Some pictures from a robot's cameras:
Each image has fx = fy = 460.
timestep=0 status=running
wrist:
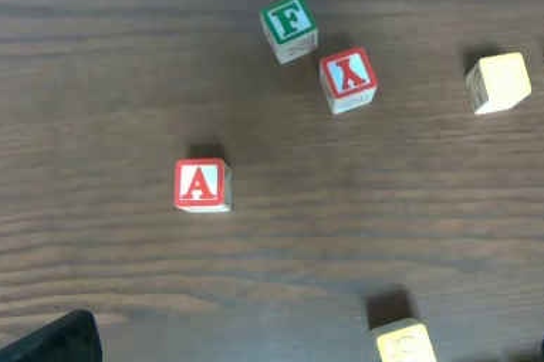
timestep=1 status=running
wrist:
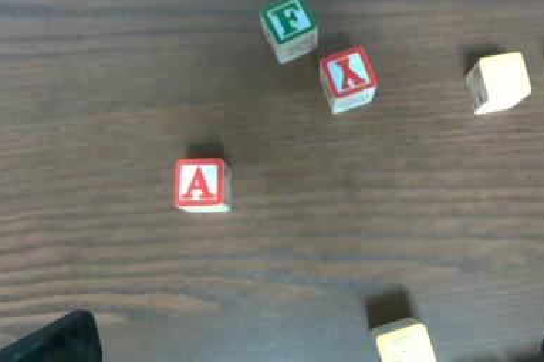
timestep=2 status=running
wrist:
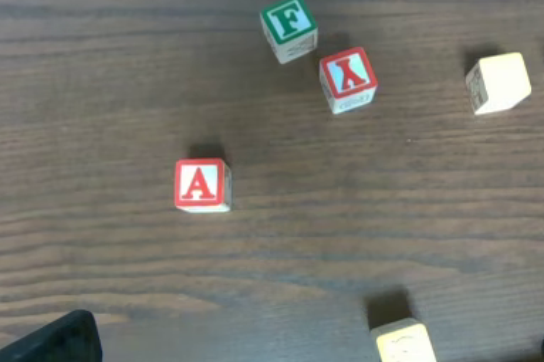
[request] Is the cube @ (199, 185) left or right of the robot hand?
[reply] left
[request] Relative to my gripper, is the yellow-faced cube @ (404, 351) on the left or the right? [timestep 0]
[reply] right
